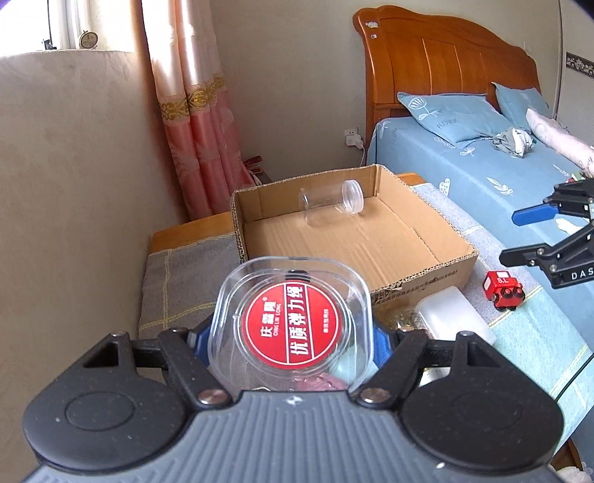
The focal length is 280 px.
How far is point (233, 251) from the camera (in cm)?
40.2
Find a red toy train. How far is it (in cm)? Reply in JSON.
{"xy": [504, 291], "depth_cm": 26.9}
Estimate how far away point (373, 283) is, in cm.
32.0
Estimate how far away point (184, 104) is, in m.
0.561
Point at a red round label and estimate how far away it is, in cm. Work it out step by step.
Position in the image: (291, 327)
Edge pixels: (254, 298), (329, 353)
Span in pixels = sqrt((329 - 254)^2 + (353 - 298)^2) = 93 px
Physical span ≈ 4.2 cm
Depth = focal length * physical span / span in pixels = 280 * 4.2 / 93 = 12.6 cm
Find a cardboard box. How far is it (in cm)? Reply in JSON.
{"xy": [407, 252], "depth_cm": 35.5}
